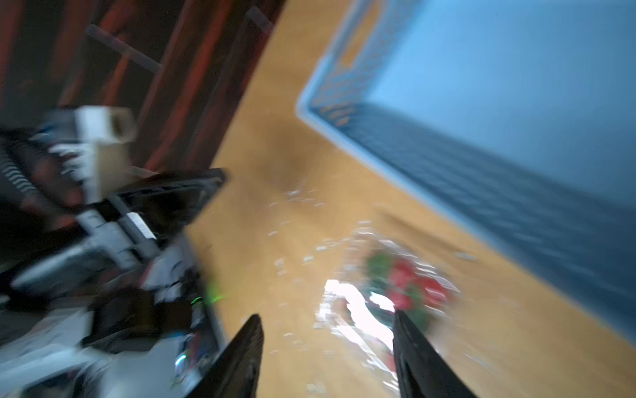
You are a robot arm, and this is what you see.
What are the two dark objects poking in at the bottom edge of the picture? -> They are the fingers of the gripper.
how far apart the container at <344, 302> and pixel <450, 117>
In mm, please. -> That's roughly 217 mm.
From where the camera is, is pixel <229, 73> the more distant one compared to pixel <551, 49>? -> Yes.
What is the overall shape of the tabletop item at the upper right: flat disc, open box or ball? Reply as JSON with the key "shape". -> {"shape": "open box"}
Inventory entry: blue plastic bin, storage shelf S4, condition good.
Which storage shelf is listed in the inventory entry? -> Shelf S4
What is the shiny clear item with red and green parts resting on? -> The wooden tabletop
please estimate depth for pixel <234, 156>
In mm, please. -> 512 mm from the camera.
Checking: how far is the container at <344, 302> from my camera right now in mm? -> About 256 mm from the camera.
